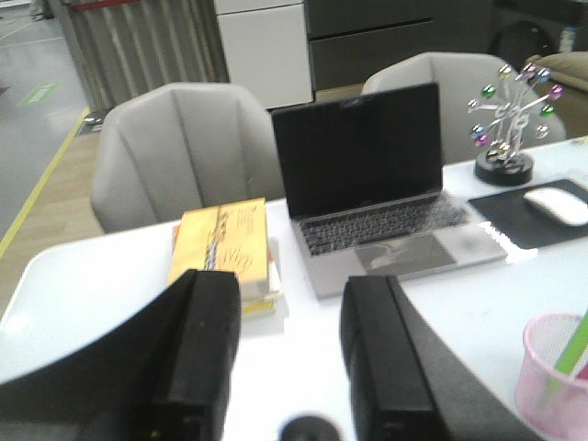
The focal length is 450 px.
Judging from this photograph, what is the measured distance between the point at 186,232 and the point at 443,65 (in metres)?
0.752

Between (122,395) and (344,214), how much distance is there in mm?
765

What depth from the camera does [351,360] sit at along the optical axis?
0.096 meters

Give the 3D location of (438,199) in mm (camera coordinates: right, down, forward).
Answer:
(264, -1, 828)

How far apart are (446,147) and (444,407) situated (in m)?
1.131

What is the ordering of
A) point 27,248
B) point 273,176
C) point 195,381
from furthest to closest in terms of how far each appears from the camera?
point 27,248 > point 273,176 > point 195,381

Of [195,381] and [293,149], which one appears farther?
[293,149]

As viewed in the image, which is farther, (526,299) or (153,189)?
(153,189)

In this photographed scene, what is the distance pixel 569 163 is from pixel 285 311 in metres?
0.657

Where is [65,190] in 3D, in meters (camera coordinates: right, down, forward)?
(-1.409, -0.058, 2.792)

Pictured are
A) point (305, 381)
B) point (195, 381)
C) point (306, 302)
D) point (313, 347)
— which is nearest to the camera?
point (195, 381)

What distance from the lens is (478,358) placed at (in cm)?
54.6

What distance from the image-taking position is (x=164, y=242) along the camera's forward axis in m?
0.827

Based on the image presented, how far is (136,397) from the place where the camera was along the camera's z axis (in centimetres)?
6.9

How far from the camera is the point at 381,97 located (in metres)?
0.769

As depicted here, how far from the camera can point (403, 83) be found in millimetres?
1087

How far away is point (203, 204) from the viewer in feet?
3.879

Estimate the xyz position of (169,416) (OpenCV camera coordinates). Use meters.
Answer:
(-0.021, 0.035, 0.075)

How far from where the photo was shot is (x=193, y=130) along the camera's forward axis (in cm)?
111.4

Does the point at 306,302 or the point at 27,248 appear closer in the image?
the point at 306,302

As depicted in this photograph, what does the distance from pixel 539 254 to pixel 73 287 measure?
0.743 metres

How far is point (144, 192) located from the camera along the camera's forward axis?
1087mm

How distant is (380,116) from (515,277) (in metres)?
0.333
